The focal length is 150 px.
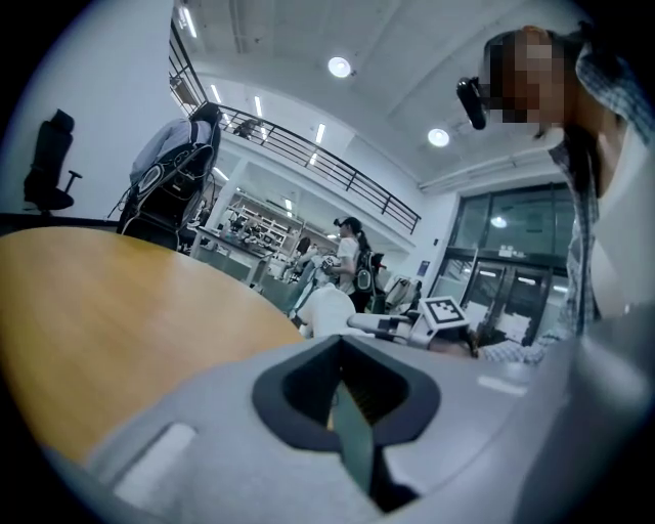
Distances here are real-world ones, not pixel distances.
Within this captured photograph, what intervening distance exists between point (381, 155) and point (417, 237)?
274.3cm

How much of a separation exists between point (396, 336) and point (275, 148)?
4.635m

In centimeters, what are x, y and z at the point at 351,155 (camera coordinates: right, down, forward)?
(53.8, -295.8, 378.5)

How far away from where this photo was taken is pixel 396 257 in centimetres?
477.6

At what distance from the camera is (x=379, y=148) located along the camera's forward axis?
12.637 feet

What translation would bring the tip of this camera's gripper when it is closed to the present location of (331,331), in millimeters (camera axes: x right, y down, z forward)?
(-10, 77, 161)

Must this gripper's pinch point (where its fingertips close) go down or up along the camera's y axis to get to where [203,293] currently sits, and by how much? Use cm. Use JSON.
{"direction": "down", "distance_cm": 4.9}

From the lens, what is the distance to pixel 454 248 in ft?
10.924

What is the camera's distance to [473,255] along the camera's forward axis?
288.0cm

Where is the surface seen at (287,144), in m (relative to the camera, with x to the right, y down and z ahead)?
(-1.148, -2.962, 3.295)

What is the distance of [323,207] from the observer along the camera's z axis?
4.060m

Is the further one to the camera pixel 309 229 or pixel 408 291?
pixel 309 229

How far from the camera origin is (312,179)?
3.322 m

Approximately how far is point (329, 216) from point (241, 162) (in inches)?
109.05

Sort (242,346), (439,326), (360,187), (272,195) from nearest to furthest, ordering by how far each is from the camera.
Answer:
(439,326) → (242,346) → (360,187) → (272,195)

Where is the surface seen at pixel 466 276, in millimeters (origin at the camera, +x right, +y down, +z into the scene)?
(3245, 387, 3035)

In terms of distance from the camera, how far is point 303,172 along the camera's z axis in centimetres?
324.6

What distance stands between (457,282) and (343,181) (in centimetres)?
390.1

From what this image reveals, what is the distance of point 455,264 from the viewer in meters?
3.370

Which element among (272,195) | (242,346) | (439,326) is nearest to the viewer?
(439,326)

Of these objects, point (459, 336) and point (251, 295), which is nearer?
point (459, 336)

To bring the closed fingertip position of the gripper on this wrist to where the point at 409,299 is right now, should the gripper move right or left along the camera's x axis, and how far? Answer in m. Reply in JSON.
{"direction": "right", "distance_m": 1.899}

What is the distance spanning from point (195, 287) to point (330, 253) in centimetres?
182.5

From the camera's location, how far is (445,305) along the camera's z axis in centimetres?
21.3

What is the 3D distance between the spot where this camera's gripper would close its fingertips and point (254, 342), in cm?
33.6

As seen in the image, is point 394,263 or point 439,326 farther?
point 394,263

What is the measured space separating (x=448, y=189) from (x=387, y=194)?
6.271 ft
